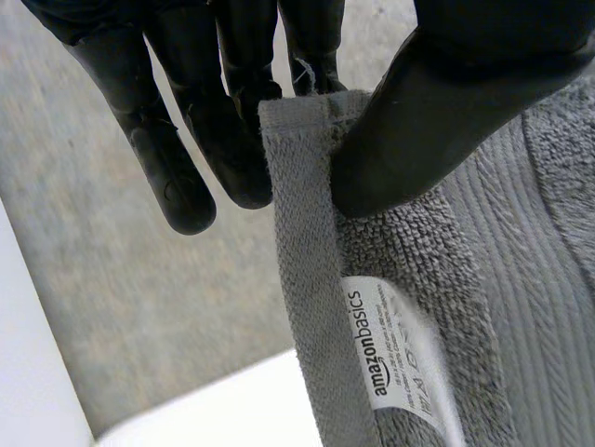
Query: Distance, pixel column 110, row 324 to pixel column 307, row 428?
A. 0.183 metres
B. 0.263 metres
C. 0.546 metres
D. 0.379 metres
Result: D. 0.379 metres
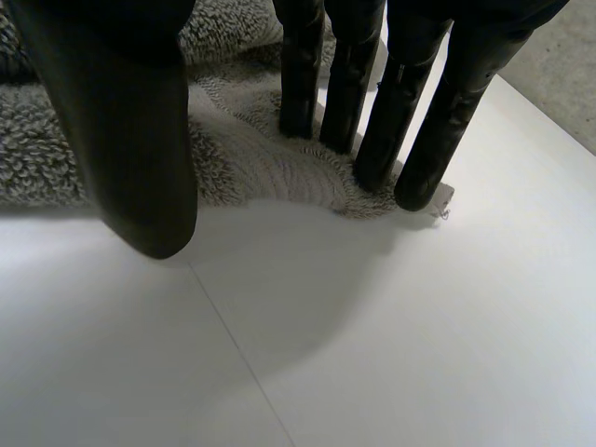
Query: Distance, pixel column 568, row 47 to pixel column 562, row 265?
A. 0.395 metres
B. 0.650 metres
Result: A. 0.395 metres
